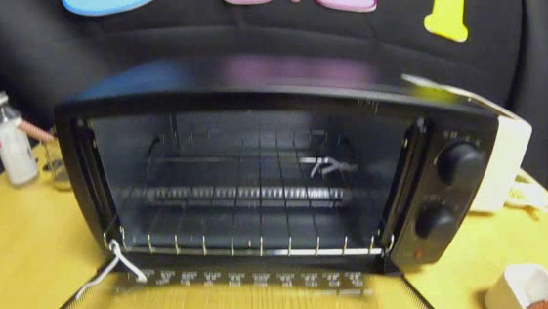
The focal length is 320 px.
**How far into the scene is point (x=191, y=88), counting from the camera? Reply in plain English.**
Relative to the camera, point (x=191, y=88) sits at a depth of 19.8 centimetres.

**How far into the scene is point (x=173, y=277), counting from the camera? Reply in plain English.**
Relative to the camera, point (x=173, y=277) sits at a depth of 27.2 centimetres.

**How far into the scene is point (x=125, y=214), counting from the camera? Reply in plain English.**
Relative to the camera, point (x=125, y=214) sits at a depth of 26.5 centimetres.

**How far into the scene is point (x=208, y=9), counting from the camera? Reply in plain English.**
Relative to the camera, point (x=208, y=9) sits at a depth of 63.9 centimetres.

